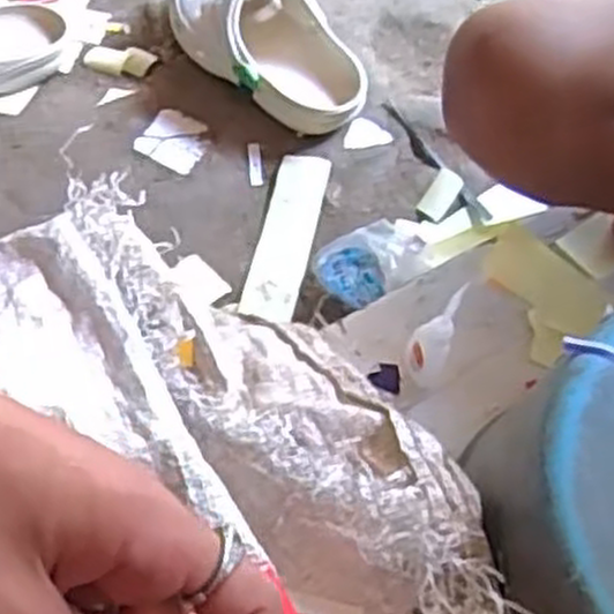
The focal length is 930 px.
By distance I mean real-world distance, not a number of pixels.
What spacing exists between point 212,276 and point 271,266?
0.050m

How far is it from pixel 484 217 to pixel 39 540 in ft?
2.029

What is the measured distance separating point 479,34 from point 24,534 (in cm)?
42.1

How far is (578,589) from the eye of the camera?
1.328 feet

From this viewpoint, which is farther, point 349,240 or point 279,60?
point 279,60

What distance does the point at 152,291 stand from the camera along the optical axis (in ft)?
1.755

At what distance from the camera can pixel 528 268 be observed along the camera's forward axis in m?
0.667

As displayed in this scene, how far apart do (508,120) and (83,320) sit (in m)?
0.284

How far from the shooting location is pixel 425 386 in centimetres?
61.8

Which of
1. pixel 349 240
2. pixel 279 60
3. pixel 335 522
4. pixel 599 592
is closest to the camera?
pixel 599 592

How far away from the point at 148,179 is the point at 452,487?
45.5 centimetres

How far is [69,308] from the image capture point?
1.613ft

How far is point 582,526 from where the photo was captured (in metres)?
0.418

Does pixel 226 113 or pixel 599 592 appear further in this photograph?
pixel 226 113

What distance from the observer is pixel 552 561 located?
0.418 m

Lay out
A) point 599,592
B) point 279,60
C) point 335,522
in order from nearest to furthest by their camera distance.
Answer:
point 599,592 < point 335,522 < point 279,60

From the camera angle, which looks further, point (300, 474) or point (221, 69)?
point (221, 69)

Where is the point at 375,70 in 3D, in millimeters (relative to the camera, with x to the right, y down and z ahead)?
(65, -223, 865)

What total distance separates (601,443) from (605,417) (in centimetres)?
1.4

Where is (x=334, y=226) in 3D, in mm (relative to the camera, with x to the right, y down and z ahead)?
(23, -70, 801)

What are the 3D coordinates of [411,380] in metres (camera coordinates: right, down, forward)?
(0.069, 0.048, 0.619)

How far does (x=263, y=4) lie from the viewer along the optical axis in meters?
0.871

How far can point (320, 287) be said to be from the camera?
2.550 feet
